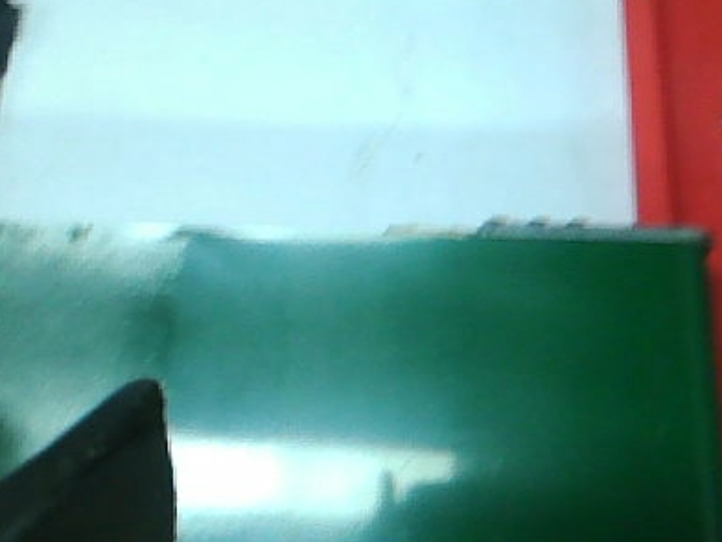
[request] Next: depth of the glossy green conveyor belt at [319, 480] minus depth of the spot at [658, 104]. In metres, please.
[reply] -0.058 m
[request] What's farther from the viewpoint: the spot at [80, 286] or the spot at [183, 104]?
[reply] the spot at [183, 104]
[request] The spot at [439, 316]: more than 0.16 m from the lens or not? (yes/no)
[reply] yes
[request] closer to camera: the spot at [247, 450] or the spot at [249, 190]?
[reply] the spot at [247, 450]
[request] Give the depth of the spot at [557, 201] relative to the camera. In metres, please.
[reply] 0.375 m
